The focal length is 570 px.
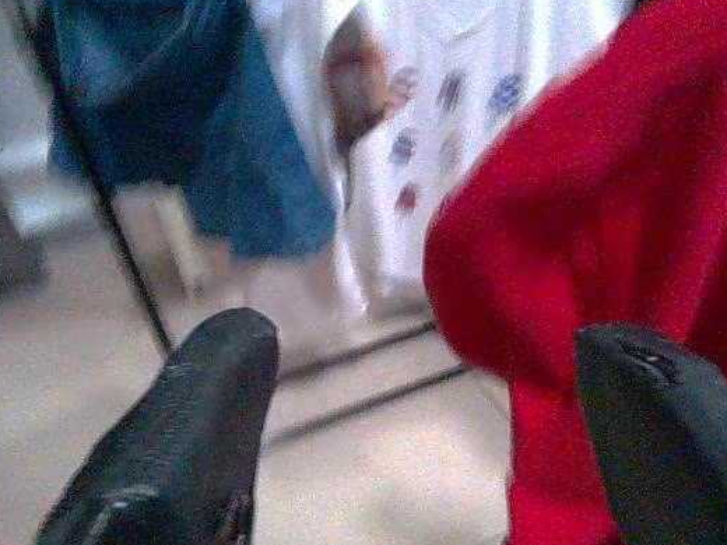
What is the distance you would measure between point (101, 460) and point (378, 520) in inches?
34.71

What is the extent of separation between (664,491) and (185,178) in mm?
758

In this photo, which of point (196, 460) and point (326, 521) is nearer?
point (196, 460)

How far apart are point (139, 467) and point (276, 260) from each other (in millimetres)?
628

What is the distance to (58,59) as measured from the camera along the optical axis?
2.066 feet

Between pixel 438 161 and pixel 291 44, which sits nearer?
pixel 291 44

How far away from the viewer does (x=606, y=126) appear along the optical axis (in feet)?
0.537

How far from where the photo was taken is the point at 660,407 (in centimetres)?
7.1

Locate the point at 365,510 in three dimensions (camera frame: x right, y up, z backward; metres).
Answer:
(0.003, -0.375, -0.876)

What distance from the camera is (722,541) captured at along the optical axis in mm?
58

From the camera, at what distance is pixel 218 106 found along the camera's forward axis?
64.6 centimetres

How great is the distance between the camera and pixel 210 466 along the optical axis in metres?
0.066

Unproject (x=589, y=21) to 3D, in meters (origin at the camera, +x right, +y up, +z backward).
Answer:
(0.284, 0.316, -0.719)

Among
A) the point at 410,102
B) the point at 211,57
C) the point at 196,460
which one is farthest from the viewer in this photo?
the point at 410,102

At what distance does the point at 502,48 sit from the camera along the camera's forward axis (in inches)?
30.09

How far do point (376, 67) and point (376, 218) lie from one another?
353 mm

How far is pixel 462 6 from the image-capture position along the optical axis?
756mm

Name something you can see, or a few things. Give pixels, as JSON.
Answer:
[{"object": "red shorts", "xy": [650, 269]}]
